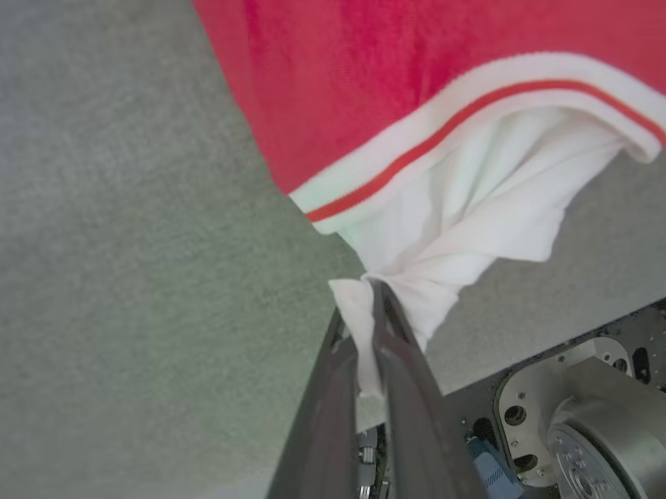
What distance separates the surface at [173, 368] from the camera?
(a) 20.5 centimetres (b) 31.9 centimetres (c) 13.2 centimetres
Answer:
c
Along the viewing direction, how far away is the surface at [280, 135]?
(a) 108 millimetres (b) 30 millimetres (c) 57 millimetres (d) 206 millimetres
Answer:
a
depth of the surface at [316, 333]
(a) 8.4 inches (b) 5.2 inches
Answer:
b
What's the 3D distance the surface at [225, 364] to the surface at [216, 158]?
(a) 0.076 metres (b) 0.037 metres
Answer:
a
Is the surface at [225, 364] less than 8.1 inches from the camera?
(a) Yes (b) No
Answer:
a
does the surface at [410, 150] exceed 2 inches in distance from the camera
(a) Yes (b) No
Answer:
a
